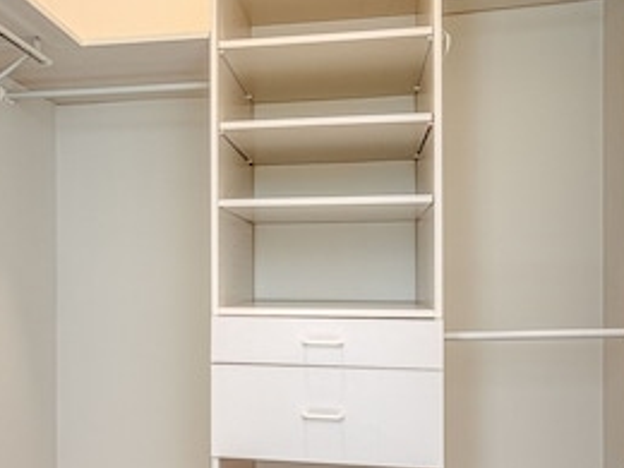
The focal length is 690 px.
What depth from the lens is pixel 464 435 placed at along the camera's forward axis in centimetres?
229

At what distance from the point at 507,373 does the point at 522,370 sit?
0.04m

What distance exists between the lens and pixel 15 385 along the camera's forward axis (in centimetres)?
211

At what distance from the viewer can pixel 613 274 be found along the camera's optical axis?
7.20ft

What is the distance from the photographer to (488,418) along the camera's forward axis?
7.48 ft

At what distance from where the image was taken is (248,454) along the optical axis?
170 centimetres

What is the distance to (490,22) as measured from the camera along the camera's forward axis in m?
2.34

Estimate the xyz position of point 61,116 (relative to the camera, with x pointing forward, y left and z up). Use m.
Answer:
(2.45, 0.93, 0.43)

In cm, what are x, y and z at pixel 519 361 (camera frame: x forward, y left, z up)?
(229, -64, -41)

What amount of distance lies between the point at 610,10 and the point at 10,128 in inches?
73.0

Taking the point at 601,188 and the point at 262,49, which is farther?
the point at 601,188

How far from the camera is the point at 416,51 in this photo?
6.27ft

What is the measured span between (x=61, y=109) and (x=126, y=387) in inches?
41.1

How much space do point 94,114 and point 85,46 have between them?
0.61 m

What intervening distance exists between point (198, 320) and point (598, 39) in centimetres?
155

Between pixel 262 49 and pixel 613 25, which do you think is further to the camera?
pixel 613 25

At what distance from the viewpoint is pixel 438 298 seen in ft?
5.60

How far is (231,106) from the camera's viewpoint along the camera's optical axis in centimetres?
193

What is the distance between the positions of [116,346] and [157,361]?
0.54 feet

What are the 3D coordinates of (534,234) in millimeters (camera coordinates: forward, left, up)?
(2311, -680, -12)
